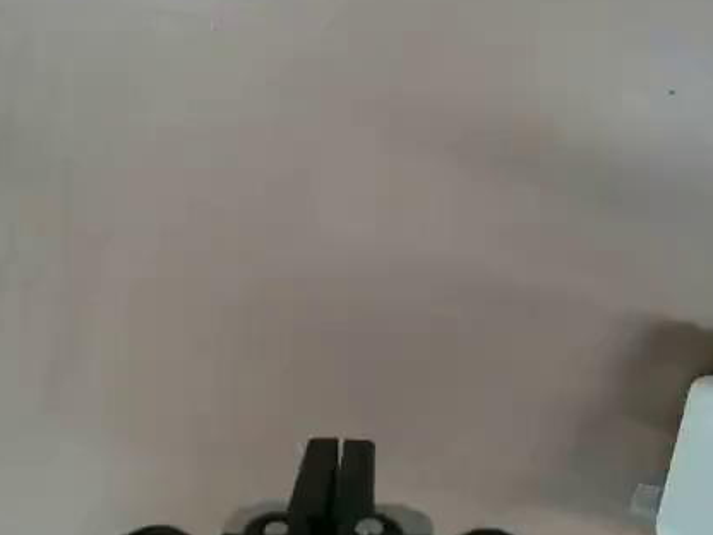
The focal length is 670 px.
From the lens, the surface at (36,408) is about 51 centimeters away.
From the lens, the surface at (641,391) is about 51 centimeters away.
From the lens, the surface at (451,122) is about 44 centimeters away.
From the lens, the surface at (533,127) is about 44 centimeters away.
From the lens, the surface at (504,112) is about 43 centimeters away.
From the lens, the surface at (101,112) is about 43 centimeters away.
